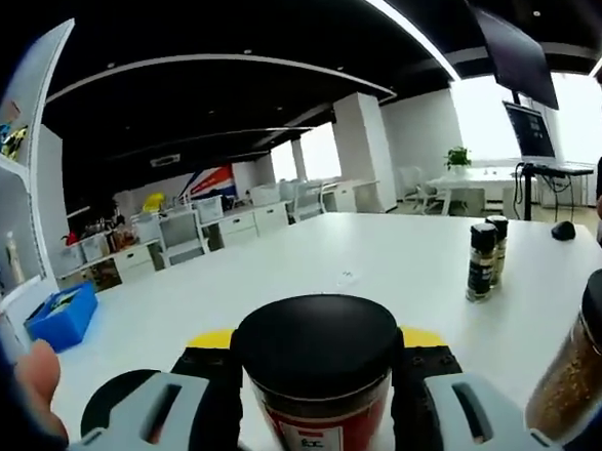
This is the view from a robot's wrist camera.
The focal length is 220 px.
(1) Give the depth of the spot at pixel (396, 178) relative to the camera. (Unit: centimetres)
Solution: 435.4 cm
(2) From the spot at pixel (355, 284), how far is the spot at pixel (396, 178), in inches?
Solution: 180.5 in
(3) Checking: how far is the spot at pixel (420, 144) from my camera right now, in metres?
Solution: 4.037 m
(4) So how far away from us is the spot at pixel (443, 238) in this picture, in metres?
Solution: 0.476 m
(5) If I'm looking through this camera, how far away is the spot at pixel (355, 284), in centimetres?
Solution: 37.7 cm
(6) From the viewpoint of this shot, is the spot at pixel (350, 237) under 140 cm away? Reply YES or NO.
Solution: YES
